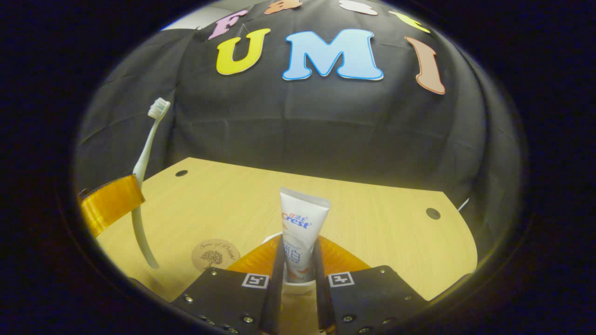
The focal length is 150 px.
Guess how far the white toothpaste tube located at (301,222) is from the lens.
4.3 in
Guess how far the light wooden table located at (382,232) is from the lens.
9.4 in
Guess how far the point at (295,251) is from the lens.
4.3 in
Guess how far the point at (370,188) is from the lens.
15.3 in
Guess how far the point at (221,228) is from the lens.
9.7 in
